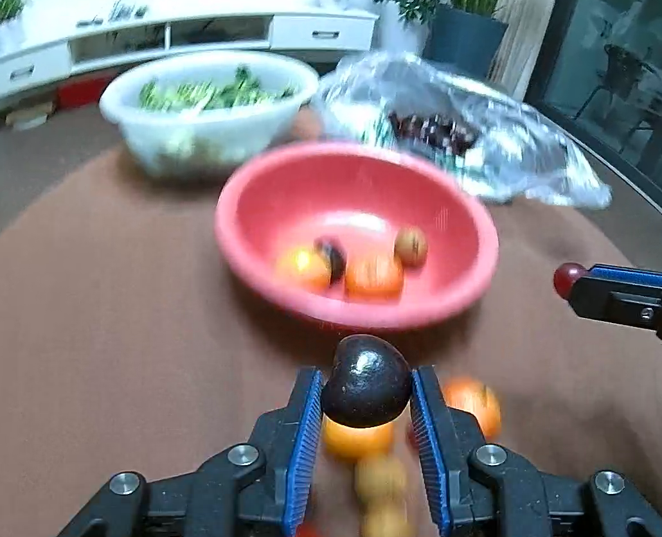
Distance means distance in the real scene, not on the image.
(1) Next, the distance between point (247, 521) and point (42, 143).
Solution: 195.6 cm.
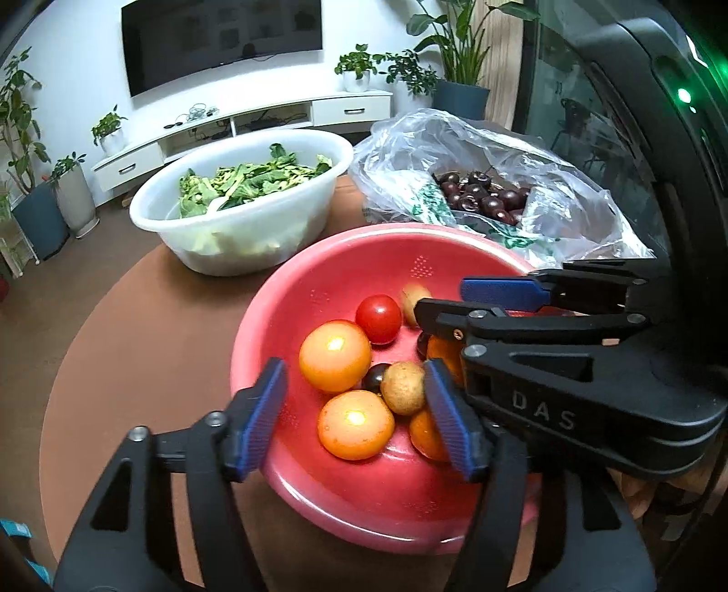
(2) Next, the distance between point (372, 325) and point (155, 106).
Solution: 215.5 cm.
